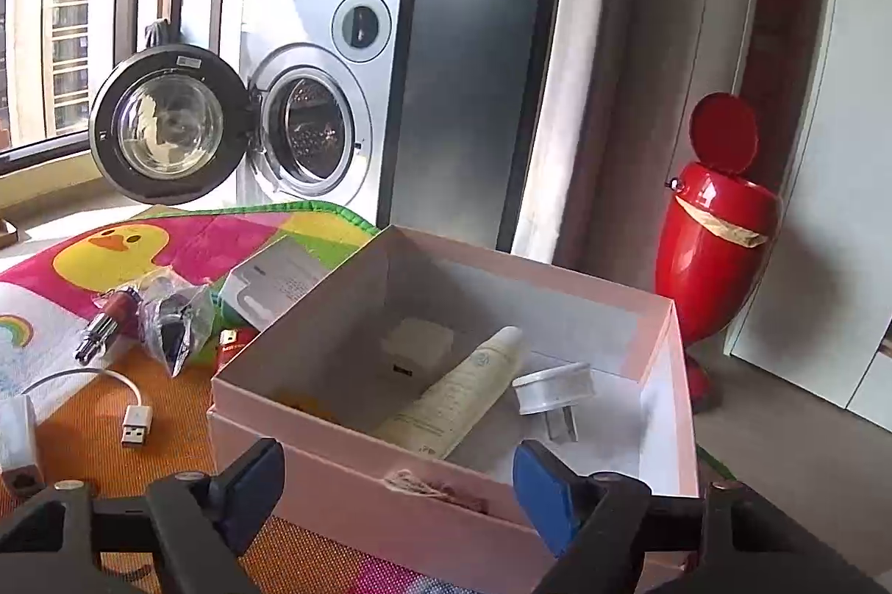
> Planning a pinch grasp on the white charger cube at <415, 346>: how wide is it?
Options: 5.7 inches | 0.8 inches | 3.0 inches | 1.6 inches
1.6 inches
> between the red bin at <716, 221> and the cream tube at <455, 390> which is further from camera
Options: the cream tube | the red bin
the red bin
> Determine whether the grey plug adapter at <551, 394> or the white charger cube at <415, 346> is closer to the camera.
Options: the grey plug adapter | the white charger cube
the grey plug adapter
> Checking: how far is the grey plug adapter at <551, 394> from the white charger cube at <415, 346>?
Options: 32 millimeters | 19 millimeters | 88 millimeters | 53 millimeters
88 millimeters
